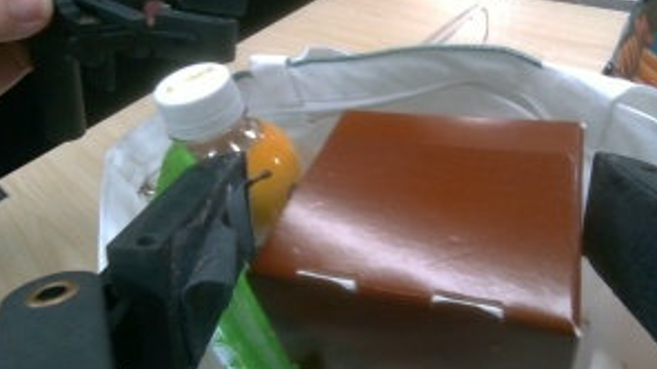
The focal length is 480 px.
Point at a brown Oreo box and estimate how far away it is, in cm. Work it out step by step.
Position in the image: (413, 274)
Edge pixels: (256, 259), (578, 268)
Size in pixels = √((578 − 256)² + (268 − 259)²) = 322 px
Real size ≈ 5.3 cm
Depth = focal length × real size / size in pixels = 480 × 5.3 / 322 = 7.9 cm
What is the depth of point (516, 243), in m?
0.080
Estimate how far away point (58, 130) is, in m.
0.286
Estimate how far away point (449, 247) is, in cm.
8.0
